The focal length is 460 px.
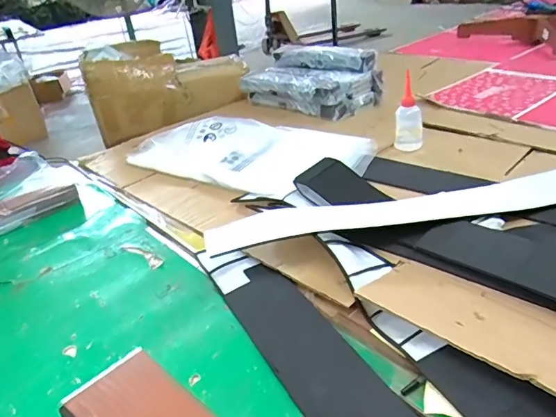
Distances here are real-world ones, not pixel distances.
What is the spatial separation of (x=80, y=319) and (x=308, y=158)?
569 millimetres

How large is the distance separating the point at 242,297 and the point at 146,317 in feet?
0.472

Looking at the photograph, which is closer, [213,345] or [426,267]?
[213,345]

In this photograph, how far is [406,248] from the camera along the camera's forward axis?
0.722 m

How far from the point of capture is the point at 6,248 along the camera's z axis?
0.888 metres

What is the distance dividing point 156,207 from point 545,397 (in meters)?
0.761

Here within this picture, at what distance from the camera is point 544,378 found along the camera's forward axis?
46.3cm

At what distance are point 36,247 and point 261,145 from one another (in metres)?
0.523

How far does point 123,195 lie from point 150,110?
50.6 centimetres

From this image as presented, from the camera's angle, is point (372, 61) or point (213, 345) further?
point (372, 61)

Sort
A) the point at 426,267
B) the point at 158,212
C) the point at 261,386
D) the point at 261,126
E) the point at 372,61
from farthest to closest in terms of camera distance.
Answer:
the point at 372,61, the point at 261,126, the point at 158,212, the point at 426,267, the point at 261,386

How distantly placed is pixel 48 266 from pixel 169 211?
0.248 metres

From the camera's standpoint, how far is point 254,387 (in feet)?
1.807

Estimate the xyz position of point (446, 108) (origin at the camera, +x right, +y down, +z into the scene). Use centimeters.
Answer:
(45.2, -26.9, 123.2)

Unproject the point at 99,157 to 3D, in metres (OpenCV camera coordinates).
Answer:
(-0.477, -0.137, 1.231)

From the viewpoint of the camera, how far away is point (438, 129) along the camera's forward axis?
44.14 inches

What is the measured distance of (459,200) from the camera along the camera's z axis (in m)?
0.829

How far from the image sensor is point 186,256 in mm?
801

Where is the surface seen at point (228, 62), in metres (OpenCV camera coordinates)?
(-0.171, -0.500, 1.580)

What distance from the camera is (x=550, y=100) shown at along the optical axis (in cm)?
121.3

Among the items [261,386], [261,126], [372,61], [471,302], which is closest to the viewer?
[261,386]

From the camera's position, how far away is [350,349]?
22.94 inches
